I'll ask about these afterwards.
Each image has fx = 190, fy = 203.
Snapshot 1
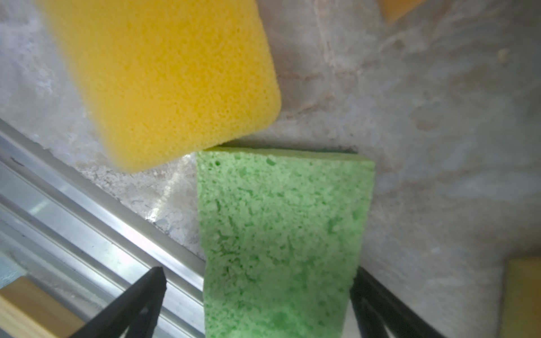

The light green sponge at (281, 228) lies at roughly 3.2 inches from the camera.
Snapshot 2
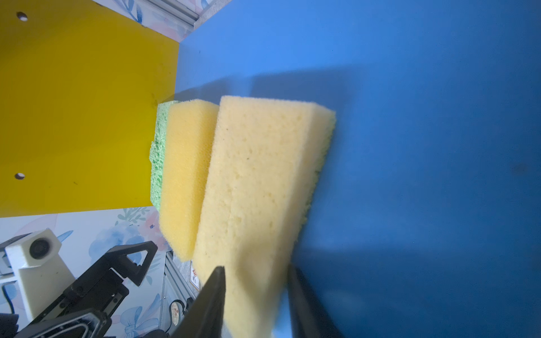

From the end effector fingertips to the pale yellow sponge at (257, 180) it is 1.8 inches.
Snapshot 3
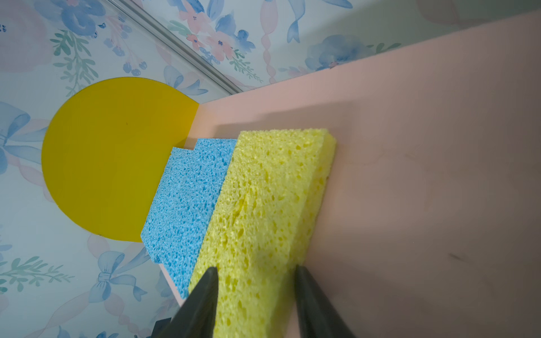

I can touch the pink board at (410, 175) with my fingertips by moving 2.6 inches right, 1.9 inches up and 0.3 inches forward.
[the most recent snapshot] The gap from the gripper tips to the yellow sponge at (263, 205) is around 1.4 inches.
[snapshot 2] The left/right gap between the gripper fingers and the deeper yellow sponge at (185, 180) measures 2.0 inches left.
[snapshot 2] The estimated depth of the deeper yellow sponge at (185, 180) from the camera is 5.6 inches.
